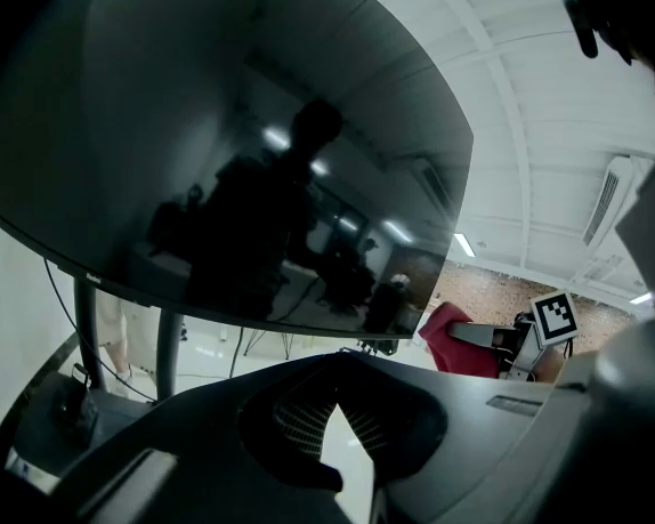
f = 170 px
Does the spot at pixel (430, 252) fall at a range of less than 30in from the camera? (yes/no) yes
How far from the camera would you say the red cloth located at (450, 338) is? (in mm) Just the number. 228
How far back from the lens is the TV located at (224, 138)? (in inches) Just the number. 5.4
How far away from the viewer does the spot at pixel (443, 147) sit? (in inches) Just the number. 12.5
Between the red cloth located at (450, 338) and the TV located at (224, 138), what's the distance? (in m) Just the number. 0.399
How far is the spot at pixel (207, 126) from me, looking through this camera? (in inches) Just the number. 4.9
